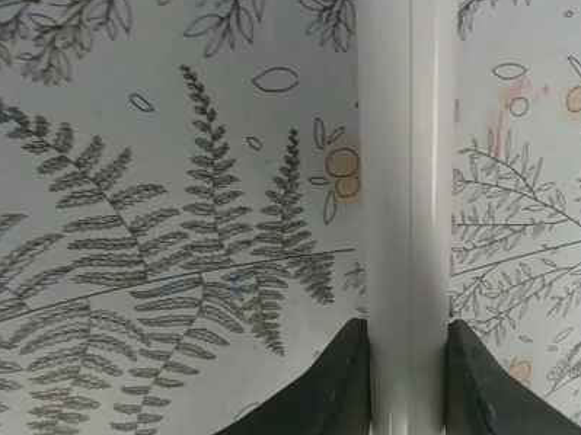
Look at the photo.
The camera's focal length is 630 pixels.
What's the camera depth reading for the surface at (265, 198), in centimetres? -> Roughly 15.7 cm.
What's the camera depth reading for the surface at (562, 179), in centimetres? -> Roughly 18.9 cm.
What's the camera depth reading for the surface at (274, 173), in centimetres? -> Roughly 15.6 cm.
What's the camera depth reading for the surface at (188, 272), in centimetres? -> Roughly 15.7 cm.
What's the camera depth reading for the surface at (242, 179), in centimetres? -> Roughly 15.4 cm.
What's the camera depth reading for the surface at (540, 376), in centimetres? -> Roughly 21.7 cm.
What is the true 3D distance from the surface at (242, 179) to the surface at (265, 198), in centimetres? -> Roughly 0.8 cm.
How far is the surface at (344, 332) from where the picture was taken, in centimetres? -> Roughly 13.3 cm.
